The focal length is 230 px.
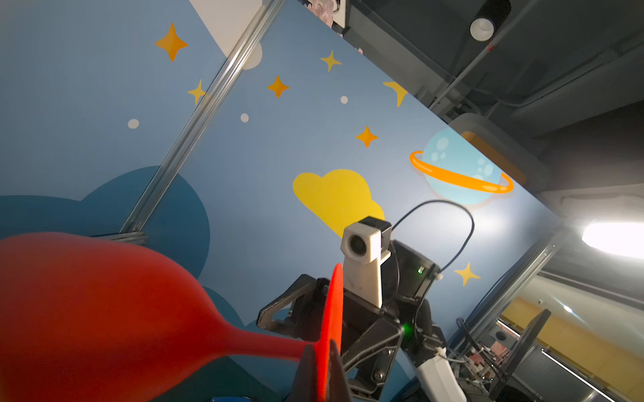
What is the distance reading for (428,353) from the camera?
0.298m

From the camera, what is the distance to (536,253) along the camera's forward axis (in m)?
0.642

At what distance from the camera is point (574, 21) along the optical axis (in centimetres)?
182.4

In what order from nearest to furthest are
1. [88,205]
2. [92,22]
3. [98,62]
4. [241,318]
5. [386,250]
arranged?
[386,250], [92,22], [98,62], [88,205], [241,318]

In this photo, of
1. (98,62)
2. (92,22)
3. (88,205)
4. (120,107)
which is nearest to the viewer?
(92,22)

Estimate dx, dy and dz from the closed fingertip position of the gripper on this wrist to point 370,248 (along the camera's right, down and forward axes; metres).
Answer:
(0.050, -0.029, 0.114)

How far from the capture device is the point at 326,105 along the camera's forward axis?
66.9cm

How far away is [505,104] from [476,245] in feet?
8.124

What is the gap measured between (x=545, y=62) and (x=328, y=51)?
9.275 ft

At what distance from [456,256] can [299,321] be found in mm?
629

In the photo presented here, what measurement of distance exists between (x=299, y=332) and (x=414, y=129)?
0.638m

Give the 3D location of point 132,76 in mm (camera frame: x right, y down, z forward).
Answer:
(-380, -285, 469)

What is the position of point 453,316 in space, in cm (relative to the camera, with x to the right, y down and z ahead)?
(42.7, 27.1, 70.4)

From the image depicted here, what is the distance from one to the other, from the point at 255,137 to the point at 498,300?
2.787 ft

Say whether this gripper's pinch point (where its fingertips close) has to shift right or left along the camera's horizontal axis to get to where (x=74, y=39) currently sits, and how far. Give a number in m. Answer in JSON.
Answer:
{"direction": "left", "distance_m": 0.386}

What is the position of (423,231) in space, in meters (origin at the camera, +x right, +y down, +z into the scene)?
(0.325, 0.024, 0.687)

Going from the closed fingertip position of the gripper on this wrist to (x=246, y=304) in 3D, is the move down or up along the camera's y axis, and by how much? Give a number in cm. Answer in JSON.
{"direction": "down", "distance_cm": 19.7}

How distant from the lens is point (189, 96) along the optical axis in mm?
612

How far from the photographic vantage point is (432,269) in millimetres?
273

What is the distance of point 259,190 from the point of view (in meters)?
0.707

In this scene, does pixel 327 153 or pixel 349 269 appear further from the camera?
pixel 327 153

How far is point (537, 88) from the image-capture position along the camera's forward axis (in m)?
2.301

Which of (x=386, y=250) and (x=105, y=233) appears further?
(x=105, y=233)

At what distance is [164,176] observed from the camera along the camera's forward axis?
0.698 m

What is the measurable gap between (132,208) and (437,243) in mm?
946

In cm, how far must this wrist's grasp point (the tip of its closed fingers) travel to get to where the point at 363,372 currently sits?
13.9

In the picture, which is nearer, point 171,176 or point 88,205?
point 88,205
